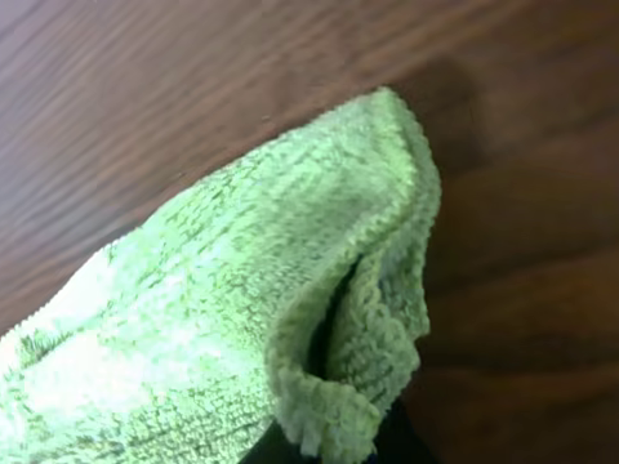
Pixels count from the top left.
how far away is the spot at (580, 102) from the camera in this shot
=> 8.0 cm.
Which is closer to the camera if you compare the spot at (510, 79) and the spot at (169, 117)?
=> The spot at (510, 79).
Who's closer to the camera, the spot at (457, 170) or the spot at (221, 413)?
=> The spot at (457, 170).
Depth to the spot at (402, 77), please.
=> 10.0 cm.
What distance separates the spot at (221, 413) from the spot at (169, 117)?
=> 9.4 cm.
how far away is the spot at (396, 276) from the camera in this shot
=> 8.8 cm.
